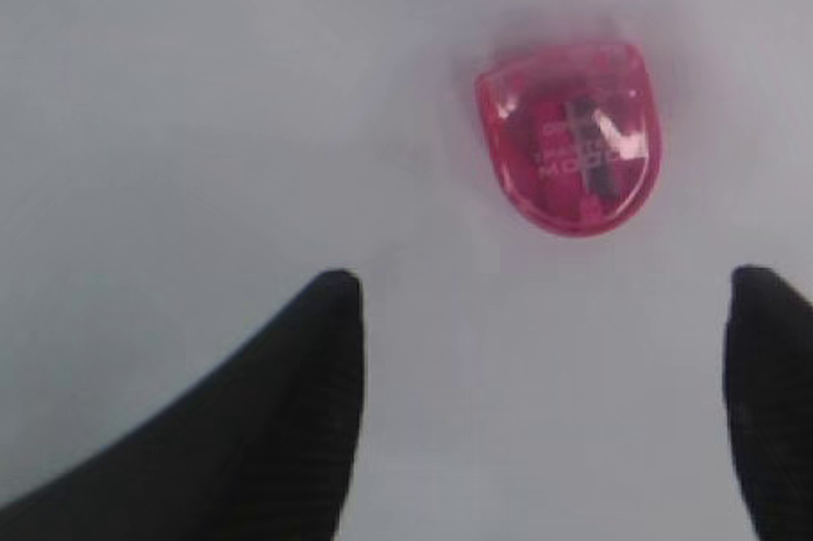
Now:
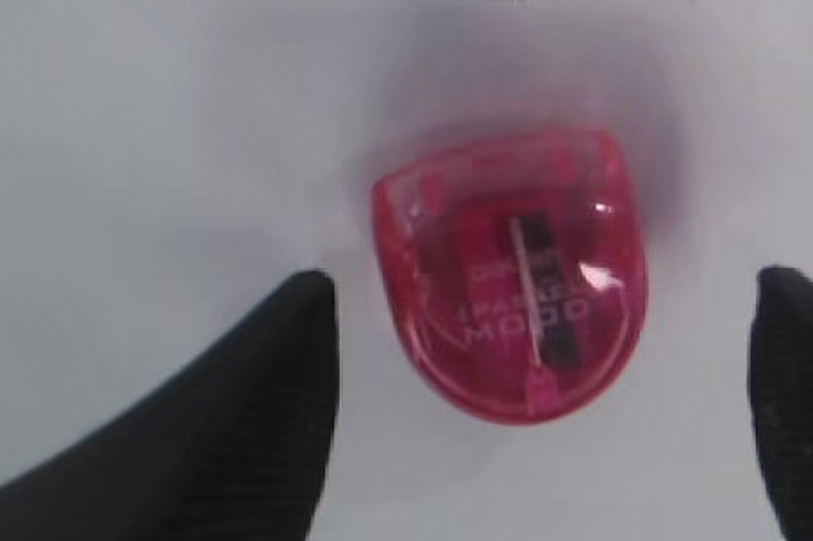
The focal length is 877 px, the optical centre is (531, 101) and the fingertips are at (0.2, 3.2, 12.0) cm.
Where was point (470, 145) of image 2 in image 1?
[539, 50]
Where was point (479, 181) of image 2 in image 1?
[545, 73]
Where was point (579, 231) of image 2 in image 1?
[613, 104]
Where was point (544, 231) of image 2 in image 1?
[589, 103]
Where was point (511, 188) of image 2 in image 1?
[567, 77]
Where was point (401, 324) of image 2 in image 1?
[498, 169]
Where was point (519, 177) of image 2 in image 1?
[571, 70]
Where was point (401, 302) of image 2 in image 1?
[497, 154]
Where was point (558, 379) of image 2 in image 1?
[601, 204]
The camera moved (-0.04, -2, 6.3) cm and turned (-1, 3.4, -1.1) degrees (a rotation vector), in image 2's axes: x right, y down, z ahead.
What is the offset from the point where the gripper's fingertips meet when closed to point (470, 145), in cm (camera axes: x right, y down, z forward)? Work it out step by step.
In image 1: (539, 50)
Lens distortion: small
With the camera's turn undone = (539, 50) rotated by (1, -3.4, 1.1) degrees = (488, 34)
Parallax in y = 34 - 145 = -111 px
Pixels from centre = 34 - 101 = -67 px
Depth = (focal length * move down - pixels from centre * move ahead) / parallax = (877 * (-2) - (-67) * 6.3) / (-111) = (-1754 - (-422.1)) / (-111) = -1331.9 / (-111) = 12.0 cm
Right of the camera = (x - centre x) * depth / focal length = (470 - 531) * 12.0 / 877 = -0.8 cm
Down from the camera = (y - centre y) * depth / focal length = (145 - 101) * 12.0 / 877 = 0.6 cm
Offset = (right, down, depth) - fingertips = (-0.8, 0.6, 12.0) - (0.2, 3.2, 12.0) = (-1.0, -2.6, 0.0) cm
Would the fingertips close on that exact spot? no
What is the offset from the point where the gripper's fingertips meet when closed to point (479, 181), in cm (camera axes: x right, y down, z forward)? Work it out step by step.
In image 1: (545, 73)
Lens distortion: small
With the camera's turn undone = (545, 73) rotated by (1, -3.4, 1.1) degrees = (494, 57)
Parallax in y = 57 - 181 = -124 px
Pixels from centre = 57 - 101 = -44 px
Depth = (focal length * move down - pixels from centre * move ahead) / parallax = (877 * (-2) - (-44) * 6.3) / (-124) = (-1754 - (-277.2)) / (-124) = -1476.8 / (-124) = 11.9 cm
Right of the camera = (x - centre x) * depth / focal length = (479 - 531) * 11.9 / 877 = -0.7 cm
Down from the camera = (y - centre y) * depth / focal length = (181 - 101) * 11.9 / 877 = 1.1 cm
Offset = (right, down, depth) - fingertips = (-0.7, 1.1, 11.9) - (0.2, 3.2, 12.0) = (-0.9, -2.1, -0.1) cm
Would the fingertips close on that exact spot? no
